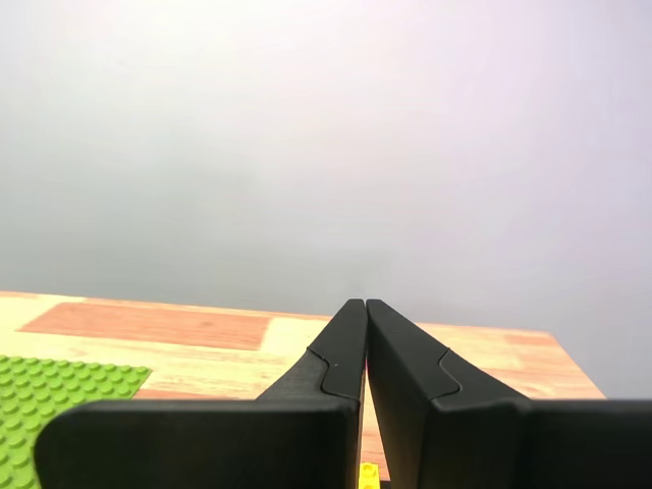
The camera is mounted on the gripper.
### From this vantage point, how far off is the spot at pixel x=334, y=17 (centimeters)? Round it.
around 89 centimeters

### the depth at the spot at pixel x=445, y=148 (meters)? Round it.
around 0.96 meters

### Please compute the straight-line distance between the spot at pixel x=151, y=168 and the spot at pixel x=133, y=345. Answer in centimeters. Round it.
around 69 centimeters

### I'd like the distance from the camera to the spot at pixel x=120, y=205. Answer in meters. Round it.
around 1.05 meters

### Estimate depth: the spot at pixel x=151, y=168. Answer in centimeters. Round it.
around 101 centimeters

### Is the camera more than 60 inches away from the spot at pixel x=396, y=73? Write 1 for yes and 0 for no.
0

